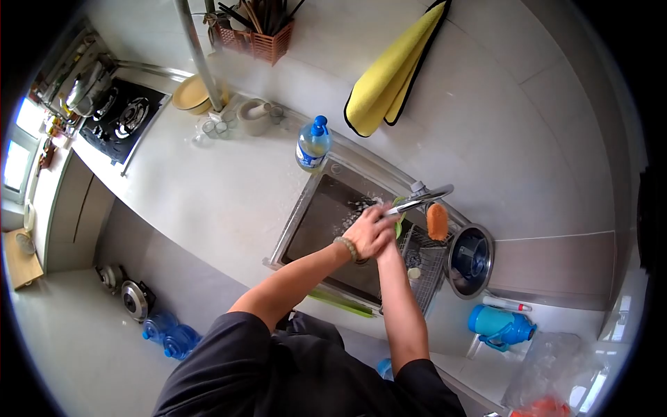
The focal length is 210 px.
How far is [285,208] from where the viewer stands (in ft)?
2.297

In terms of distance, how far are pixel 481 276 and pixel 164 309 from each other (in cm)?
195.2

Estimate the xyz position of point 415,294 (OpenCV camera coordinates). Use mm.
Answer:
(383, 325, 843)

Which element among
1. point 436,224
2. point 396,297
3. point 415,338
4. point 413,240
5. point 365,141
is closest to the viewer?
point 415,338

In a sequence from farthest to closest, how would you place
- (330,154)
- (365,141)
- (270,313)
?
(330,154) > (365,141) > (270,313)

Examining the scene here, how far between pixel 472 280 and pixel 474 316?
0.797ft

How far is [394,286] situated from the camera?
1.474 feet

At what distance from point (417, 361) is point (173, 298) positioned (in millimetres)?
1559

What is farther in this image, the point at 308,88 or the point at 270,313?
the point at 308,88

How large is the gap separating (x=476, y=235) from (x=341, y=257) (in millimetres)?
727

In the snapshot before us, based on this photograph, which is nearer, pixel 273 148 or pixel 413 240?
pixel 273 148

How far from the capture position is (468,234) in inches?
31.67

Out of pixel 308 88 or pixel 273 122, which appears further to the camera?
pixel 273 122

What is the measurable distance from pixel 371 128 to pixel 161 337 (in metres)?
1.589

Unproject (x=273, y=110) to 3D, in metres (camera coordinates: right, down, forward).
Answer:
(-0.194, -0.393, 0.675)

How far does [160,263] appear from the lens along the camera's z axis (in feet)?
3.969

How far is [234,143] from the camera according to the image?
68.3 centimetres

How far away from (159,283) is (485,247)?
204.6 cm

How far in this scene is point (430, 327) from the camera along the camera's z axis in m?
0.929

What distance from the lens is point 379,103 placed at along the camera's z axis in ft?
1.423

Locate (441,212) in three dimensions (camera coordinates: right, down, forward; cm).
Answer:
(35.7, -2.3, 60.6)

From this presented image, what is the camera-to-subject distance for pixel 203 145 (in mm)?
644

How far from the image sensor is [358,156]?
0.738 metres
